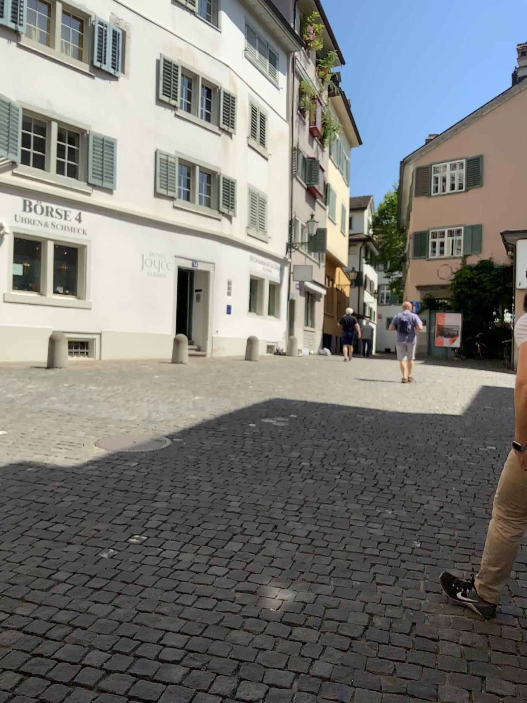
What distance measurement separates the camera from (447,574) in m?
3.02

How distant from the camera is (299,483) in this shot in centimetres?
472

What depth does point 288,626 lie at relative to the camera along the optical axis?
103 inches

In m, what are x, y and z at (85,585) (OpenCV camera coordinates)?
(-0.89, 1.17, 2.93)

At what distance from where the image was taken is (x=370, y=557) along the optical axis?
10.9 ft

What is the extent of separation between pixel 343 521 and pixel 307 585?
3.11 feet

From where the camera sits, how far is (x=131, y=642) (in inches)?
96.7

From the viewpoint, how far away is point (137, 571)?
10.1 ft

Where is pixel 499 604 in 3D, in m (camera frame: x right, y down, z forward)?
(1.10, 1.19, 2.75)

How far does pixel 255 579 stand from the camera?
3041 mm

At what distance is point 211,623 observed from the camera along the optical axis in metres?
2.62

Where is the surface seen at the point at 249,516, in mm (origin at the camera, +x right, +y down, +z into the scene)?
(-100, 1118, 3951)

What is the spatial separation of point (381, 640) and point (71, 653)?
1.29 meters

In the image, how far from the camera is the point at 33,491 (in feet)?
14.3
